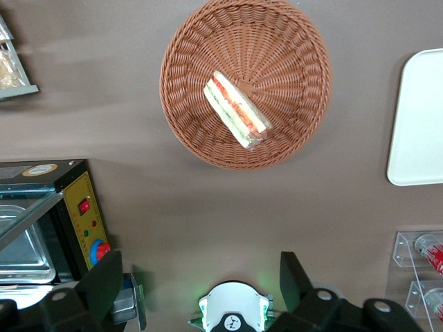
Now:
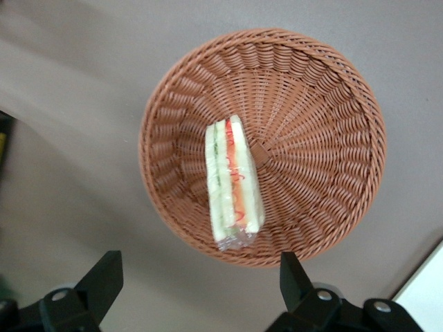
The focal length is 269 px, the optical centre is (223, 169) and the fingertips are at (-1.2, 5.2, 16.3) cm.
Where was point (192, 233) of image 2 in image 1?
[233, 161]
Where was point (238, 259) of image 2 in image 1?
[271, 160]
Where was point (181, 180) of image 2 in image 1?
[207, 134]
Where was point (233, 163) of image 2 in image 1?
[230, 99]
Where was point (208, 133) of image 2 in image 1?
[206, 92]
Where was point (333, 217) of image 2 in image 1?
[315, 97]
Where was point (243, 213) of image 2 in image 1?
[251, 123]
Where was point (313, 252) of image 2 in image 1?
[314, 127]
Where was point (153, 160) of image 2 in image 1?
[183, 130]
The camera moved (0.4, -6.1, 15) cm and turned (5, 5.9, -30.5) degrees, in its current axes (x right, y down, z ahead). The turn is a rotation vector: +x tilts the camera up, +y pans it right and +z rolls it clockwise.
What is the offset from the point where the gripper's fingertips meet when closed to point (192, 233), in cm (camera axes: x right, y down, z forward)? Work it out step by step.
Match in image 1: (233, 161)
Lens distortion: small
Without the rotation = (233, 161) rotated by (-5, -5.9, 30.5) degrees = (203, 182)
Disparity in y = 182 - 233 = -51 px
Pixels from centre = 182 - 169 = 13 px
Depth = (focal length × move down - pixels from centre × move ahead) / disparity = (269 × (-6.1) - 13 × 15) / (-51) = (-1640.9 - 195) / (-51) = -1835.9 / (-51) = 36.0 cm
Right of the camera = (x - centre x) × depth / focal length = (192 - 223) × 36.0 / 269 = -4.1 cm
Down from the camera = (y - centre y) × depth / focal length = (233 - 169) × 36.0 / 269 = 8.6 cm
From the fingertips = (right, down, depth) - fingertips = (-4.1, 8.6, 36.0) - (-1.2, 5.2, 16.3) = (-2.9, 3.4, 19.7) cm
Between the fingers? no
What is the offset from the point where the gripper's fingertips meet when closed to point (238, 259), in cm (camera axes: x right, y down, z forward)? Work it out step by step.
Match in image 1: (271, 160)
Lens distortion: small
Without the rotation = (271, 160) rotated by (-5, -5.9, 30.5) degrees = (236, 201)
Disparity in y = 201 - 259 = -58 px
Pixels from centre = 201 - 169 = 32 px
Depth = (focal length × move down - pixels from centre × move ahead) / disparity = (269 × (-6.1) - 32 × 15) / (-58) = (-1640.9 - 480) / (-58) = -2120.9 / (-58) = 36.6 cm
Right of the camera = (x - centre x) × depth / focal length = (238 - 223) × 36.6 / 269 = 2.0 cm
Down from the camera = (y - centre y) × depth / focal length = (259 - 169) × 36.6 / 269 = 12.2 cm
From the fingertips = (right, down, depth) - fingertips = (2.0, 12.2, 36.6) - (-1.2, 5.2, 16.3) = (3.2, 7.0, 20.3) cm
Between the fingers? no
